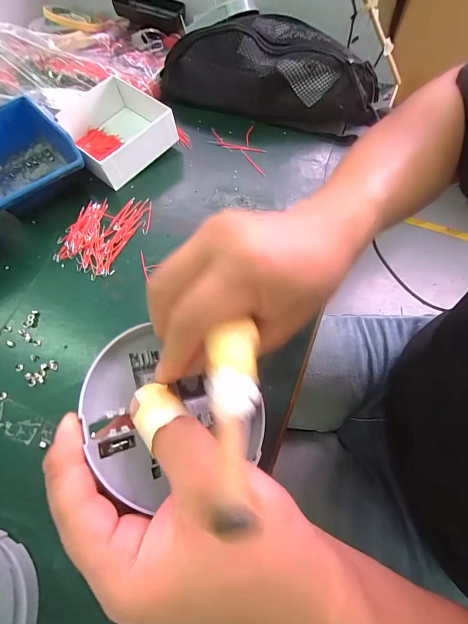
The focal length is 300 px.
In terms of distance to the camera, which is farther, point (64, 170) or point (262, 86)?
point (262, 86)

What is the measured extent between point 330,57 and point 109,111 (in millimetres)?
300

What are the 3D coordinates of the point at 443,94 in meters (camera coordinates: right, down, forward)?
(0.168, -0.175, 0.241)

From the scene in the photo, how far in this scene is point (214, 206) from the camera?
0.365 meters

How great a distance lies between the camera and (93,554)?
120mm

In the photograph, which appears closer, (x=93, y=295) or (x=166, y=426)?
(x=166, y=426)

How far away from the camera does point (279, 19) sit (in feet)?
1.302

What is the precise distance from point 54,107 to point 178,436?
0.426m

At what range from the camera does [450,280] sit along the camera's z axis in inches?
46.75

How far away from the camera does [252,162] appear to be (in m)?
0.392

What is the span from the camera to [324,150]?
0.397 m

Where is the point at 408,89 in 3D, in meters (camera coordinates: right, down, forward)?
(0.657, -0.835, 1.128)

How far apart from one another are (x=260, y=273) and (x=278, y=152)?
333 millimetres

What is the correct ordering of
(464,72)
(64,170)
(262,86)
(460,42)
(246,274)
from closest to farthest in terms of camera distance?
(246,274) → (464,72) → (64,170) → (262,86) → (460,42)

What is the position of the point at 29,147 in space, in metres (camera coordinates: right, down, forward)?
(-0.266, -0.214, 0.390)

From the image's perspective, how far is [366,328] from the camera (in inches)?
16.65

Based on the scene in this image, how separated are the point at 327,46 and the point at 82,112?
12.90 inches

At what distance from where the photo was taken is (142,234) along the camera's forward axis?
34.1cm

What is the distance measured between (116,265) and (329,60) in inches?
14.57

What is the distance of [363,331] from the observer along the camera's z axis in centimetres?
41.9

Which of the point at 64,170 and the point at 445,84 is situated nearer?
the point at 445,84

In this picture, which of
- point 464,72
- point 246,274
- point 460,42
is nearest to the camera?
point 246,274

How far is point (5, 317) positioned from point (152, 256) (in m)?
0.154
